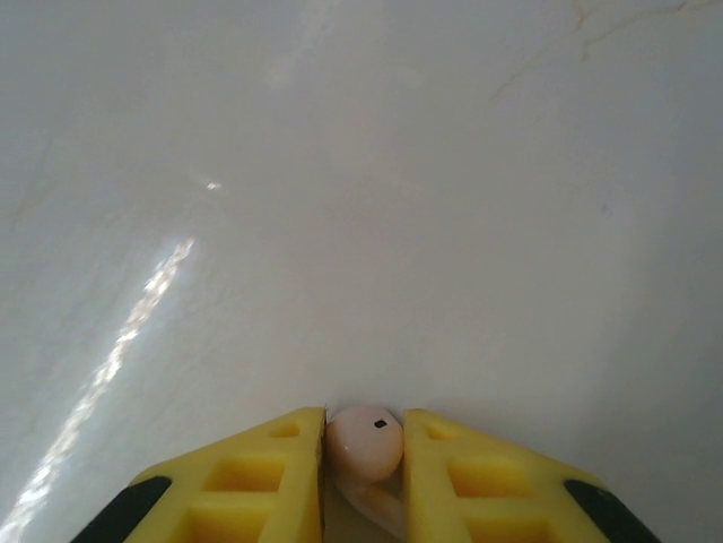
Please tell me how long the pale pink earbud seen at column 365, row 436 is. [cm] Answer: Around 2.1 cm.
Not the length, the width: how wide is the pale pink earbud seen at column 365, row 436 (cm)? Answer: Around 1.2 cm.
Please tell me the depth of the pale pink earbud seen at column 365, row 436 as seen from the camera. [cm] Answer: Around 8.3 cm.
